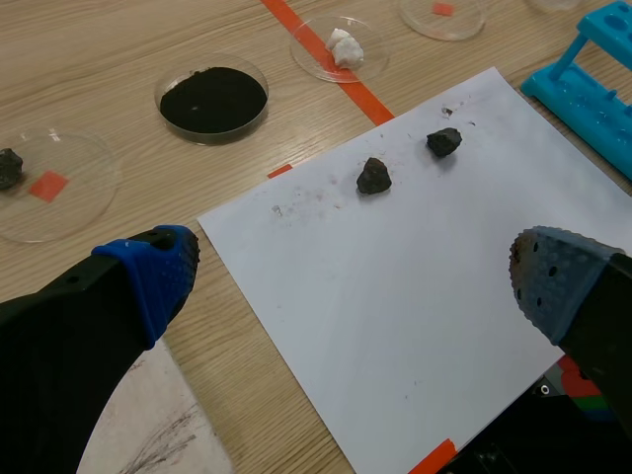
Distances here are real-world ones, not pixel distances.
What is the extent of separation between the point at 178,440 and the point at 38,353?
15.7cm

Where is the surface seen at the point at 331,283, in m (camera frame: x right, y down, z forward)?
(0.007, 0.026, 0.252)

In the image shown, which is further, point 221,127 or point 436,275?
point 221,127

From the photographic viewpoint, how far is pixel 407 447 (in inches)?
8.36

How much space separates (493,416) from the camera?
0.733 ft

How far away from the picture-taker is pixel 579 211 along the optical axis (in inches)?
11.59

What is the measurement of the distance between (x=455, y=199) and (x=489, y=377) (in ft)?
0.417

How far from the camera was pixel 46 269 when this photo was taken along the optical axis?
0.789 ft

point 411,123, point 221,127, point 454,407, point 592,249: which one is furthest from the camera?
point 411,123

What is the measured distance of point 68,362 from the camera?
0.068m

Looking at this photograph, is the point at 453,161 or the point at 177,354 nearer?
the point at 177,354

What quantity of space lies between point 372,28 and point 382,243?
0.762ft

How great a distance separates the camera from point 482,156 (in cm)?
31.0

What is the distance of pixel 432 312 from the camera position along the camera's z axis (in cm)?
24.9

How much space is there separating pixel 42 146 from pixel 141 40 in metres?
0.130

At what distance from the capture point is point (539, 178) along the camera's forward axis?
0.305 m

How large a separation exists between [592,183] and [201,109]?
31.6cm

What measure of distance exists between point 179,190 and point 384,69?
0.210 m

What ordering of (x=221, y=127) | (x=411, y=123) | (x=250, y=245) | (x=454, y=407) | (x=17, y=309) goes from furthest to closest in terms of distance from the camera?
(x=411, y=123) > (x=221, y=127) > (x=250, y=245) > (x=454, y=407) > (x=17, y=309)

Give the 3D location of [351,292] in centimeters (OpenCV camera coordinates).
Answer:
(2.0, 3.1, 25.0)

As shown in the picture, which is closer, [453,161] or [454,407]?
[454,407]

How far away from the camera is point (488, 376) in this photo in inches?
9.20

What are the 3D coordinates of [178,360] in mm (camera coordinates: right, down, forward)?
(-82, 67, 223)
